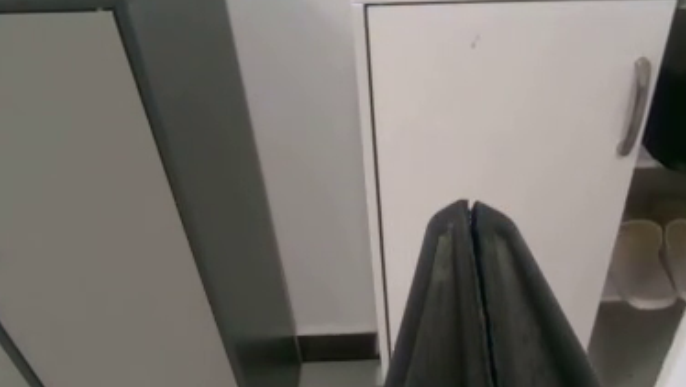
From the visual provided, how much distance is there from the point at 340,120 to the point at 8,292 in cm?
40.7

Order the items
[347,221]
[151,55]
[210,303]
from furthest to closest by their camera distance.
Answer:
1. [347,221]
2. [210,303]
3. [151,55]

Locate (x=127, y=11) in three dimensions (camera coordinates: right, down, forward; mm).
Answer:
(-147, -124, 455)

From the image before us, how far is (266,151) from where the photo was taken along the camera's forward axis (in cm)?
82.1

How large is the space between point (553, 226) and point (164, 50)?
1.202ft

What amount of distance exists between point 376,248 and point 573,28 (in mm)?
256

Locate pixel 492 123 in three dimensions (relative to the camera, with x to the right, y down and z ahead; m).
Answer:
(0.122, -0.056, 0.487)

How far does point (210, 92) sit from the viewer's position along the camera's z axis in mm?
631

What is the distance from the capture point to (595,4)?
42.7cm

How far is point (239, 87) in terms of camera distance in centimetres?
75.2

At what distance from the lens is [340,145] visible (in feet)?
2.657

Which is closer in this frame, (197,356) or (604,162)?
(604,162)

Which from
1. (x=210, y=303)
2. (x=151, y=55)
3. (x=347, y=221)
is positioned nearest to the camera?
(x=151, y=55)

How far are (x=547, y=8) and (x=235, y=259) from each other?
0.423m

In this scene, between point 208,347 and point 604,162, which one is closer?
point 604,162

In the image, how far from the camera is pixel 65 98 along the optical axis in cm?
49.3

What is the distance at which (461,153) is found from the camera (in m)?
0.503

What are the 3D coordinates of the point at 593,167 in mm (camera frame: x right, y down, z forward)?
(217, -23, 508)

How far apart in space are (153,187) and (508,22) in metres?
0.318

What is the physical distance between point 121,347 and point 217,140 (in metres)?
0.245

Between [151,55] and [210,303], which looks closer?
[151,55]

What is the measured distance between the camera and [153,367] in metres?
0.686

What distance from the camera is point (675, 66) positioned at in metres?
0.703
